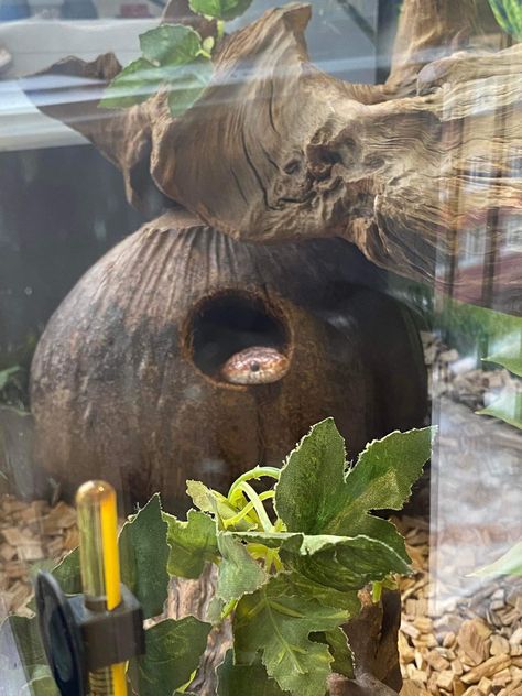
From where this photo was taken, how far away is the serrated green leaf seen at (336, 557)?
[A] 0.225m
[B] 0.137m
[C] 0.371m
C
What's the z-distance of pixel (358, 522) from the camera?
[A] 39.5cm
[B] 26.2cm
A
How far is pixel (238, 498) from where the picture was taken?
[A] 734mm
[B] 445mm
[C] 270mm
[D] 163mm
B
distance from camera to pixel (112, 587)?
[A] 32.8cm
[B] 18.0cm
A
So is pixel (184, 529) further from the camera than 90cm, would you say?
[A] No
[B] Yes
A
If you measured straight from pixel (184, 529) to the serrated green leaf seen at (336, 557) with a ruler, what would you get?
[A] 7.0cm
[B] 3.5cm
A
